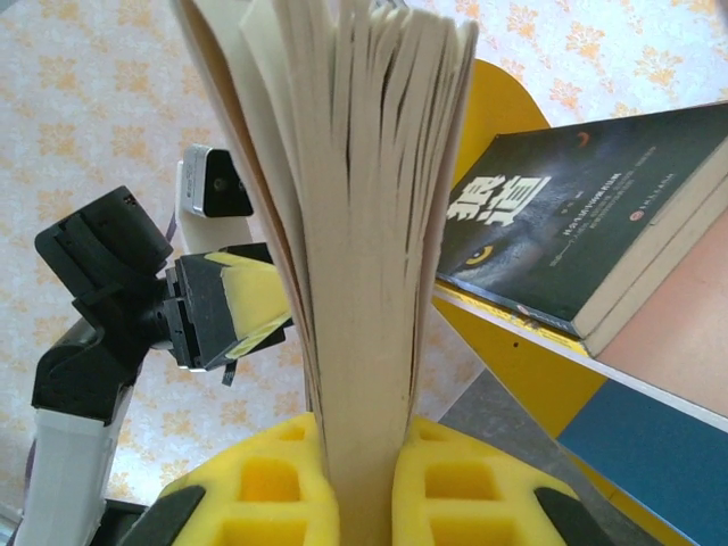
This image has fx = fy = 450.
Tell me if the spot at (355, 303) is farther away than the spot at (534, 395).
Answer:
No.
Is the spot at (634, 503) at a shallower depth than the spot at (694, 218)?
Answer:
No.
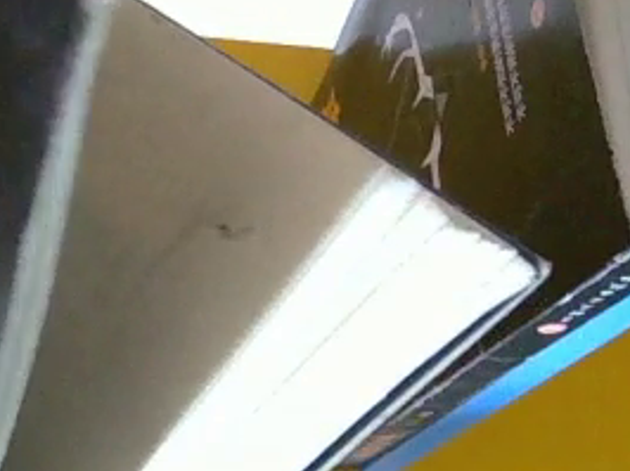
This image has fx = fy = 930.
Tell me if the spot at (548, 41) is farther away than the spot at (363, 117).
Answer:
No.
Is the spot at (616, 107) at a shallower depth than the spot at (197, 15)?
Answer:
Yes.
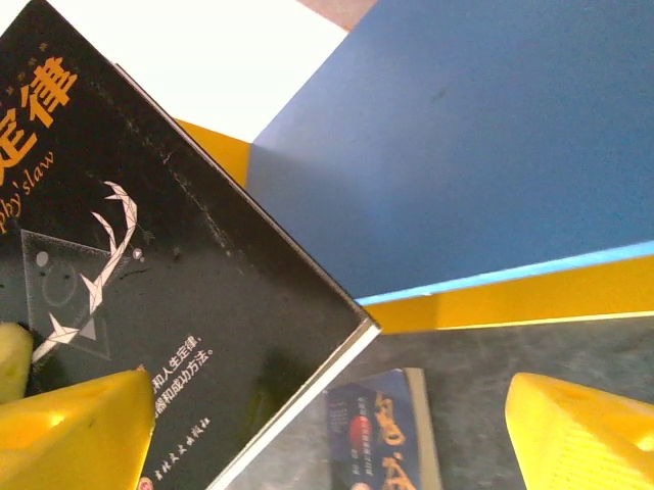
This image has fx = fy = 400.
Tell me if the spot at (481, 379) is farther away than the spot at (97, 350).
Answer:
Yes.
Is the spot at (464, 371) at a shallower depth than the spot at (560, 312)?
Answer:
No.
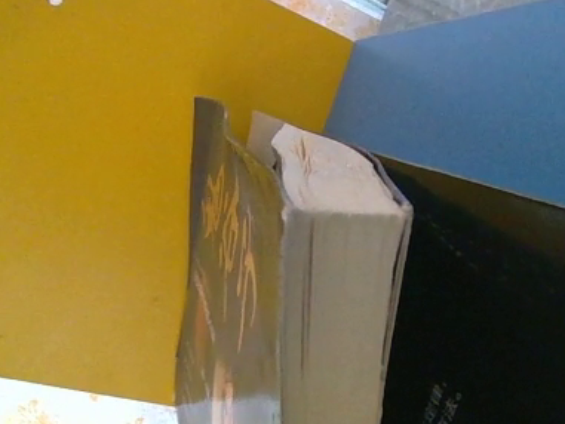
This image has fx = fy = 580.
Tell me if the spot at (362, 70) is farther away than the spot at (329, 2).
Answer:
No.
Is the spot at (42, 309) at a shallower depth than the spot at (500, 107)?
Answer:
No.
